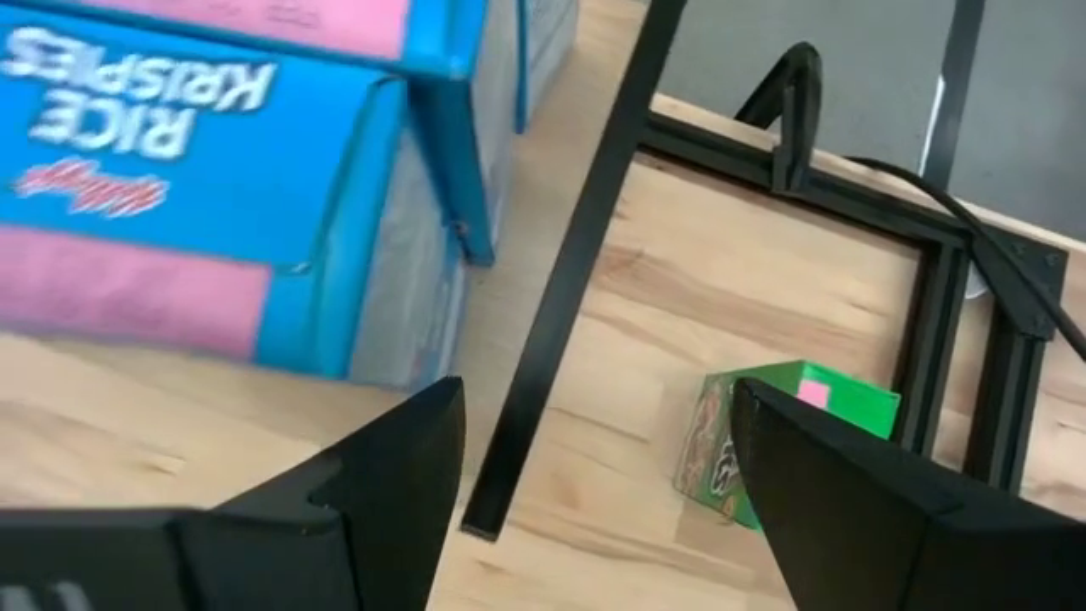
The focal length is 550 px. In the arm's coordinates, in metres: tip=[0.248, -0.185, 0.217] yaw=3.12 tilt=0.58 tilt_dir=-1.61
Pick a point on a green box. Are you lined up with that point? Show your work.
Green box: pixel (857, 401)
Spot straight below the gripper: (566, 421)
Error right in the picture ≈ 0.114 m
Error up in the picture ≈ 0.005 m
Picture right, in the arm's axes = (cos(yaw), sin(yaw)) = (cos(3.12), sin(3.12)) = (-1.000, 0.022)
Picture up, in the arm's axes = (-sin(yaw), cos(yaw)) = (-0.022, -1.000)
Move = error right · picture right + error up · picture up = 0.114 · (-1.000, 0.022) + 0.005 · (-0.022, -1.000) = (-0.114, -0.002) m
Target = tip + move = (0.248, -0.185) + (-0.114, -0.002) = (0.134, -0.187) m
Distance to move = √((-0.114)² + (-0.002)²) = 0.114 m
Lined up (within 0.02 m)? 0.114 ≥ 0.02, so no
